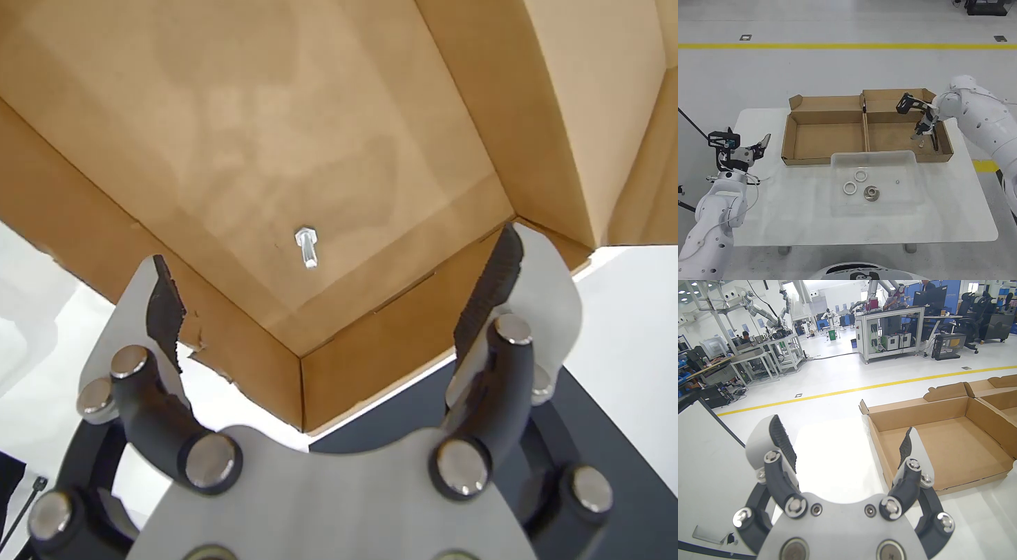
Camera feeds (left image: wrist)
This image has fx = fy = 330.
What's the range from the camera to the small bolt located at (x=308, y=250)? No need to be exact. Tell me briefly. The small bolt located at (x=308, y=250) sits about 22 centimetres away.
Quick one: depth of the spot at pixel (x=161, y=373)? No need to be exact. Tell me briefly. 8 centimetres from the camera.
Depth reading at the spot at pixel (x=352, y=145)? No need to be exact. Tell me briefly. Roughly 19 centimetres.
